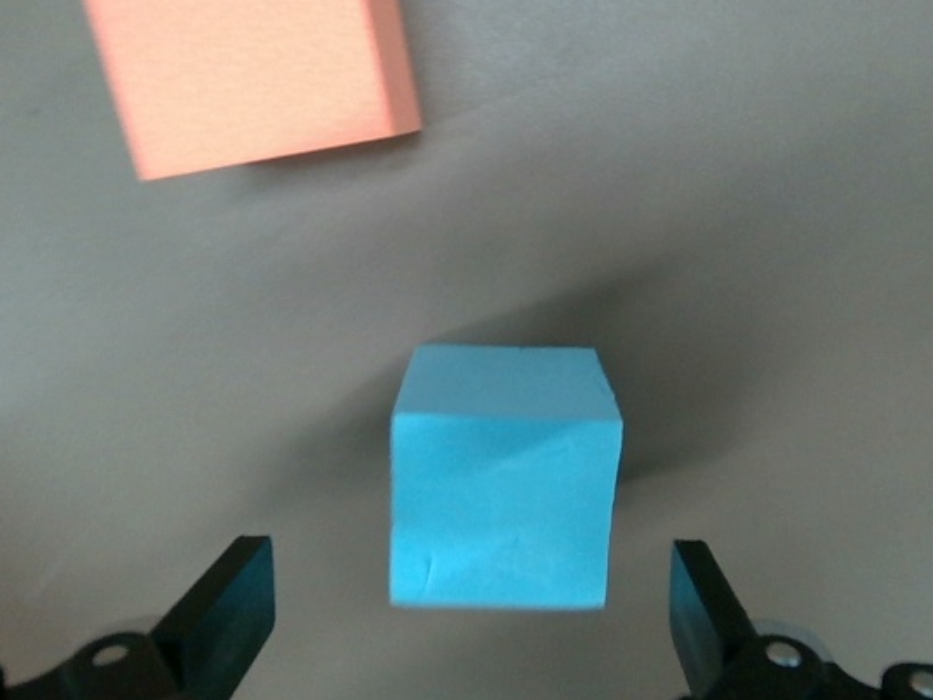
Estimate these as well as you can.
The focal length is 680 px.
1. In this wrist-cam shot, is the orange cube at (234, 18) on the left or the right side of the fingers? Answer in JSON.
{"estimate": "left"}
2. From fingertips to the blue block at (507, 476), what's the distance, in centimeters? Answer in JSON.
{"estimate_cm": 2.3}
